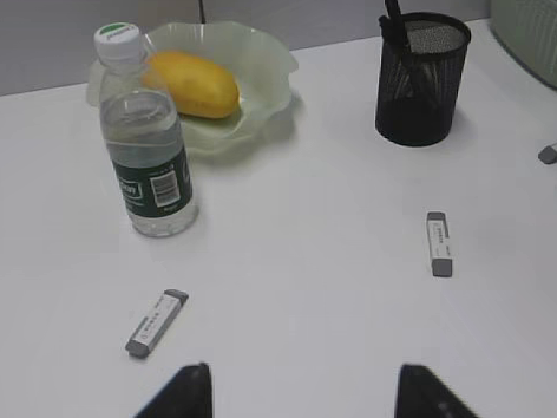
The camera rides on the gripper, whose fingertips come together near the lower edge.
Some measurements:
- Distance the end effector must still advance to draw level with the bottle (inches)?
- 13.0 inches
- How far sideways must you move the gripper to be aligned with the bottle (inches)?
- 4.5 inches left
